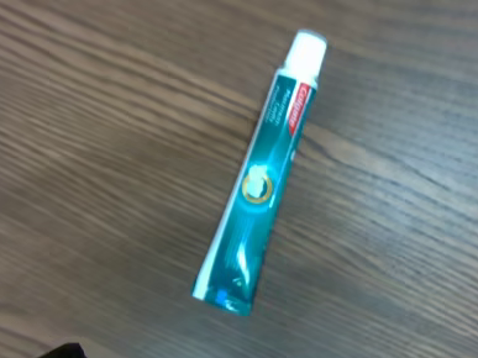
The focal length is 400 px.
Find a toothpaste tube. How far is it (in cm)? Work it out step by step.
Location: (225, 288)
Edge pixels: (220, 306), (302, 30)
Size in pixels = √((302 − 220)² + (306 − 30)²) = 288 px
True size ≈ 14.4 cm
Depth = focal length × true size ÷ size in pixels = 400 × 14.4 ÷ 288 = 20.0 cm
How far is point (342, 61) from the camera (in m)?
0.206
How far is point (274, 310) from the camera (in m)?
0.220
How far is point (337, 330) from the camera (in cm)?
21.8
